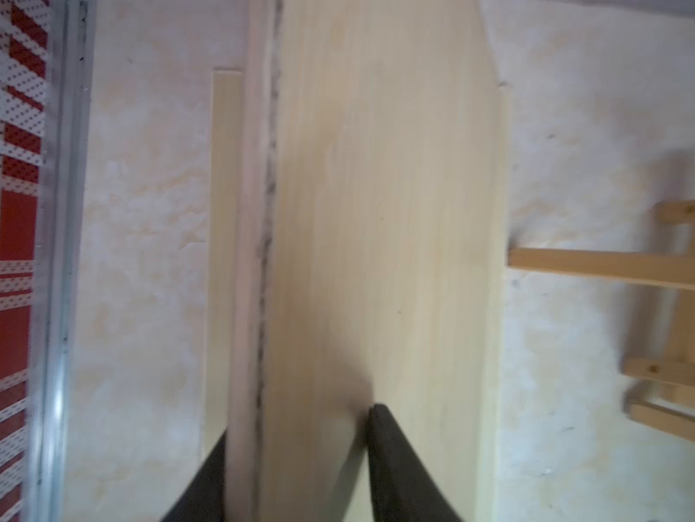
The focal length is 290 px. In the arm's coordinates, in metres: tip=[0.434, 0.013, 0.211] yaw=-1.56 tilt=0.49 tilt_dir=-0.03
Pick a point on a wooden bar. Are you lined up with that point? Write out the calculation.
Wooden bar: pixel (545, 259)
Where the gripper would land: (304, 316)
Error right in the image ≈ 0.218 m
Error up in the image ≈ 0.052 m
Image right, in the arm's axes = (cos(yaw), sin(yaw)) = (cos(-1.56), sin(-1.56)) = (0.011, -1.000)
Image up, in the arm's axes = (-sin(yaw), cos(yaw)) = (1.000, 0.011)
Move = error right × image right + error up × image up = 0.218 × (0.011, -1.000) + 0.052 × (1.000, 0.011) = (0.054, -0.217) m
Goal = tip + move = (0.434, 0.013) + (0.054, -0.217) = (0.488, -0.204) m
Distance to move = √(0.054² + (-0.217)²) = 0.224 m
Lined up (within 0.02 m)? 0.224 ≥ 0.02, so no
